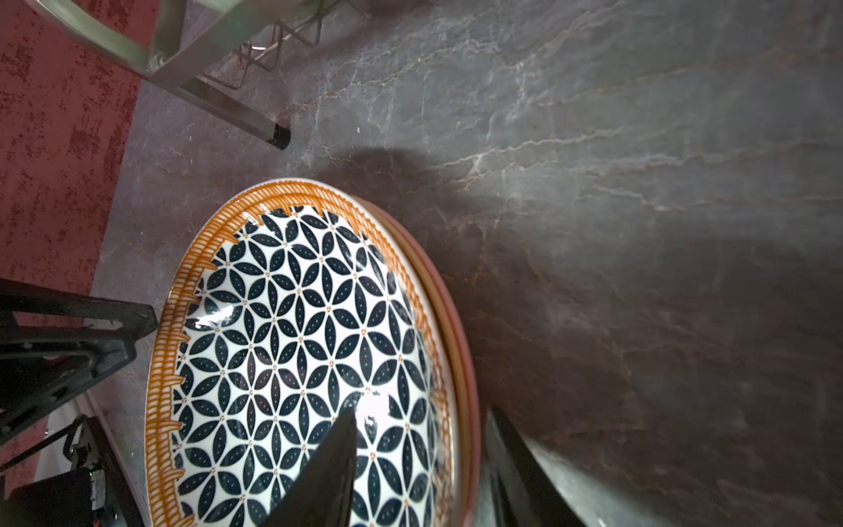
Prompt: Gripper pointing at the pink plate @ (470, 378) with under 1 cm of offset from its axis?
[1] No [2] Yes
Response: [1] No

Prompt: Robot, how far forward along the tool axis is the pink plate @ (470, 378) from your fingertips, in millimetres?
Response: 14 mm

